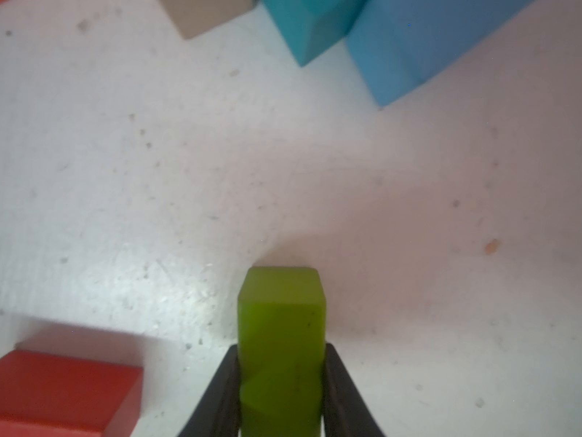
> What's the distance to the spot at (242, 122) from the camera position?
9.7cm.
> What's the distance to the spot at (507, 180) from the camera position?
11.1cm.
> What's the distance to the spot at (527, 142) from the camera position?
10.8cm.
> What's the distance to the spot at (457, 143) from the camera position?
10.6cm.
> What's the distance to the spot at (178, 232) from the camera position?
10.3cm.
